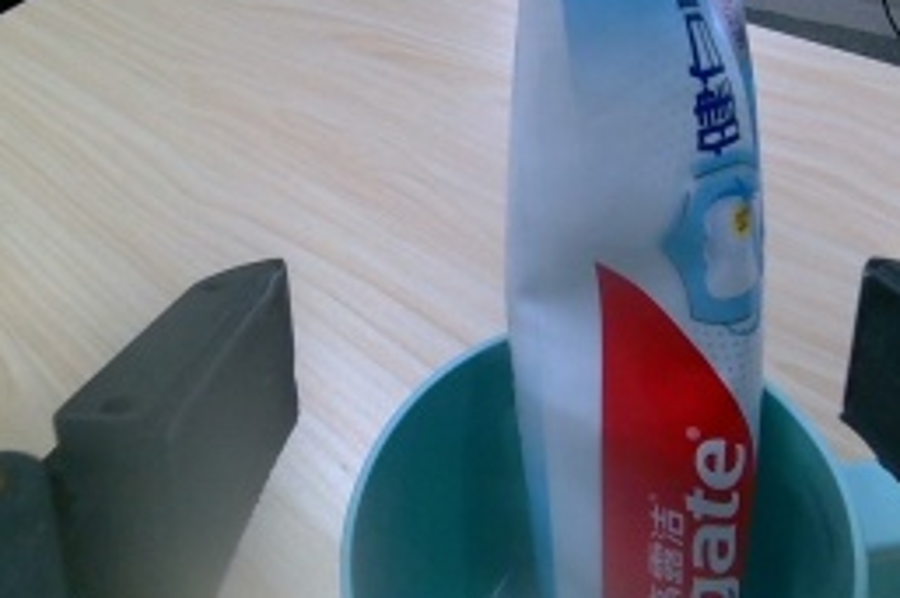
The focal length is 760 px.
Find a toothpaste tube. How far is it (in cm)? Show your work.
Pixel: (635, 194)
Opposite edges: (509, 255), (758, 255)
Size in pixels = 758 − 509 = 249 px
Actual size ≈ 4.1 cm
Depth = focal length × actual size / size in pixels = 760 × 4.1 / 249 = 12.5 cm
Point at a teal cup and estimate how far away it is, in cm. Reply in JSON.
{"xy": [852, 557], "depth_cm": 12.1}
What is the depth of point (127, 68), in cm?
43.2
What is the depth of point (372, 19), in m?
0.432
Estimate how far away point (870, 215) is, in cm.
29.6
